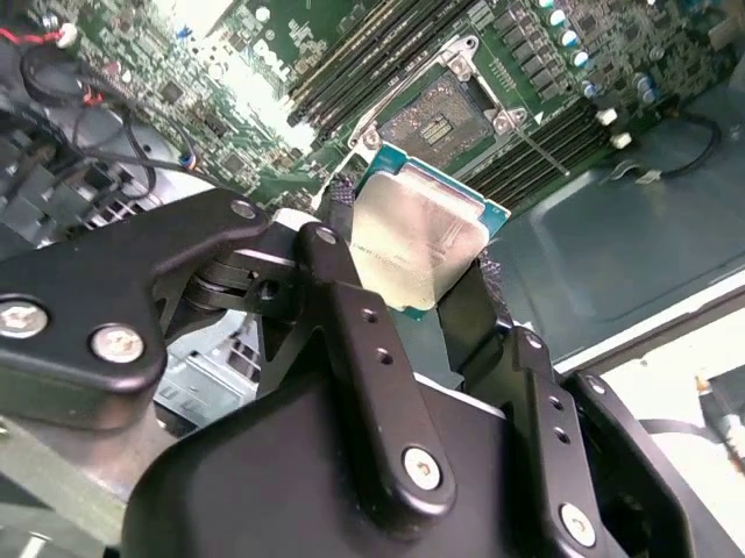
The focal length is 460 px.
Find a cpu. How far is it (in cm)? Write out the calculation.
Pixel: (419, 238)
Edges: (354, 203), (466, 268)
Apparent size = sqrt((466 - 354)**2 + (268 - 203)**2) = 129 px
Physical size ~ 4.2 cm
Depth = focal length * physical size / apparent size = 460 * 4.2 / 129 = 15.0 cm
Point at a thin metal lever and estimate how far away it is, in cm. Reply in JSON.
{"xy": [553, 162], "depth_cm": 31.3}
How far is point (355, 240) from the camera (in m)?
0.145
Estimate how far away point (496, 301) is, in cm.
13.5
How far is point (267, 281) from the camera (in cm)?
10.5
